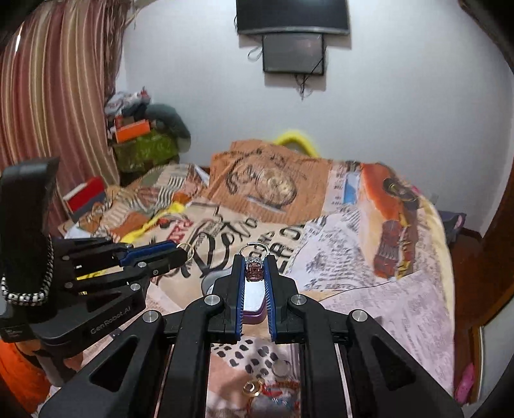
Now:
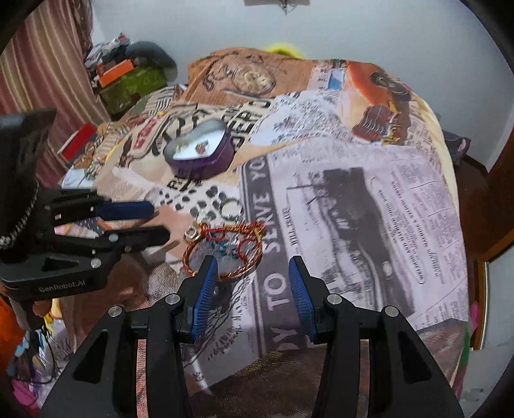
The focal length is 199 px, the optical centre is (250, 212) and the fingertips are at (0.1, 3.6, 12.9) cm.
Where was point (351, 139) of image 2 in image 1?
[373, 282]
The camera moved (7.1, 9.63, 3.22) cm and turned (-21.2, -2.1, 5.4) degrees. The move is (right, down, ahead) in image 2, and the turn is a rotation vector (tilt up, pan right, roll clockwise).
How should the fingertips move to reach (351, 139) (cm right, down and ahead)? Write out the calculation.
Match in image 1: (373, 282)
Lens distortion: too large to triangulate
Estimated depth: about 24.4 cm
Right of the camera: about 14.5 cm
Down from the camera: about -10.5 cm
From the fingertips = (right, down, depth) - fingertips = (14.5, -10.5, 24.4) - (0.1, 3.6, 12.9) = (14.4, -14.1, 11.5) cm
Would closing now pinch that exact spot? no
